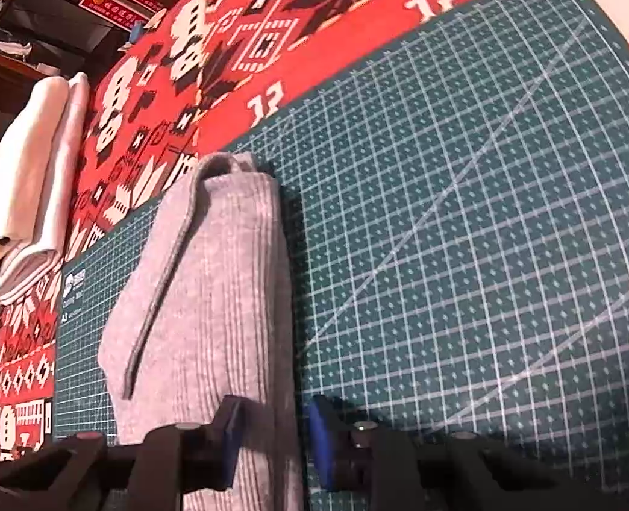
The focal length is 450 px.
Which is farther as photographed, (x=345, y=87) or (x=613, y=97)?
(x=345, y=87)

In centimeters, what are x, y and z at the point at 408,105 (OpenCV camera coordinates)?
(4.4, -7.0, 19.9)

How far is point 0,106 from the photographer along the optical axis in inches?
96.20

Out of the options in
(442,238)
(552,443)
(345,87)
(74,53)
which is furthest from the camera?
(74,53)

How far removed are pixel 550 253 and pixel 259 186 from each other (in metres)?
0.135

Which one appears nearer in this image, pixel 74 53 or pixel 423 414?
pixel 423 414

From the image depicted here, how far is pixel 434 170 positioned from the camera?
0.595ft

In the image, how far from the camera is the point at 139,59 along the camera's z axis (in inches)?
18.11

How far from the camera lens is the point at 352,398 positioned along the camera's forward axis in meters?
0.175

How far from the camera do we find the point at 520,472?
0.234 ft

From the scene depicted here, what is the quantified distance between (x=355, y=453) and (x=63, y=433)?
35.5 centimetres

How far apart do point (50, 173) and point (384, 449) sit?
0.504m

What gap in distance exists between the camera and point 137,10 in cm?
188.5

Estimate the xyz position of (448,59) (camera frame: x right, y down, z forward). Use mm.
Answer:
(64, -92, 190)

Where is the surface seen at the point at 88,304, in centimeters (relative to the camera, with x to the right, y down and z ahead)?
(-19.4, 4.0, 35.1)

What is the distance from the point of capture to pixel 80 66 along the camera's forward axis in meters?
2.218

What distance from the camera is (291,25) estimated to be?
28.3 centimetres

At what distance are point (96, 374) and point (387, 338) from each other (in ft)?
0.830

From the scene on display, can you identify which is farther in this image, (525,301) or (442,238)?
(442,238)

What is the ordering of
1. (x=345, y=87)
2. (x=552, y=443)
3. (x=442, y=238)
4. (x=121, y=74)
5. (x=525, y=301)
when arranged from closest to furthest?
(x=552, y=443) → (x=525, y=301) → (x=442, y=238) → (x=345, y=87) → (x=121, y=74)

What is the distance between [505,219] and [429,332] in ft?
0.169

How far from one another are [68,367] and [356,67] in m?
0.339

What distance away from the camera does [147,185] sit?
345mm
